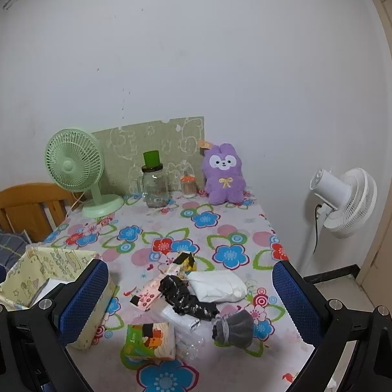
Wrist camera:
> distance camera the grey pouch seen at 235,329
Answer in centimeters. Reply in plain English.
The grey pouch seen at 235,329 is at a depth of 22cm.
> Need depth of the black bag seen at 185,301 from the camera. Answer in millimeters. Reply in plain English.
In camera coordinates, the black bag seen at 185,301 has a depth of 271mm.
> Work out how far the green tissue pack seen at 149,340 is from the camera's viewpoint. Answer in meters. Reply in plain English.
The z-distance from the camera to the green tissue pack seen at 149,340 is 0.21m.
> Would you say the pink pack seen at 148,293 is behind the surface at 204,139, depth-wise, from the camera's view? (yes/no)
No
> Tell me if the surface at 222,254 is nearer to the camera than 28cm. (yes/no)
No
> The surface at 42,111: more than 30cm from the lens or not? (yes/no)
Yes
